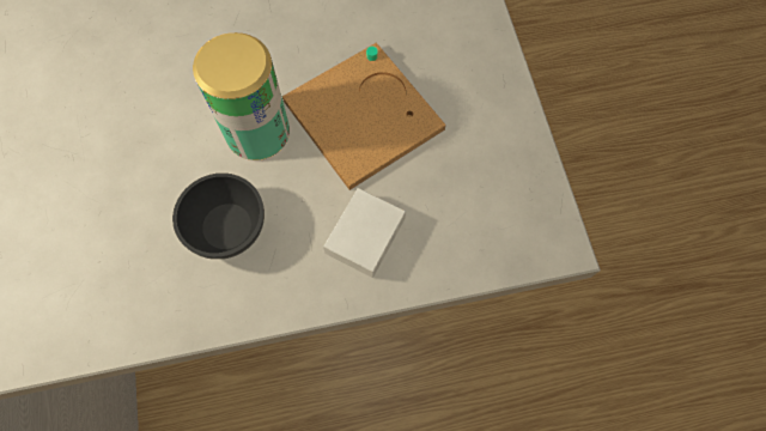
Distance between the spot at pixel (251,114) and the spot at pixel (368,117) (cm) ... 13.4
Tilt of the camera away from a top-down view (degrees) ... 21
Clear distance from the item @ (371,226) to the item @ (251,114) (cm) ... 9.3
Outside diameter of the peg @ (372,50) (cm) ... 1.2
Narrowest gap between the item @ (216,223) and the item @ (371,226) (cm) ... 5.9
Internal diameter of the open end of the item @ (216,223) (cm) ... 7.5
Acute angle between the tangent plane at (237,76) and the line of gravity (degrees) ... 90
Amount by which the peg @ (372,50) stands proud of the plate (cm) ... 1.0
